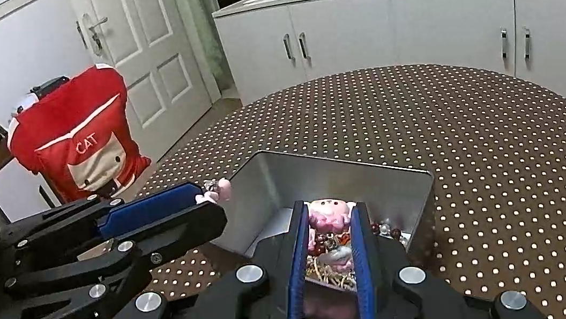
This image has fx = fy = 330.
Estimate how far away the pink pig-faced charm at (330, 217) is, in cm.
13.0
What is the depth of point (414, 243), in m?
0.161
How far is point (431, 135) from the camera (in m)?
0.341
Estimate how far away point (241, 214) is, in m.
0.246
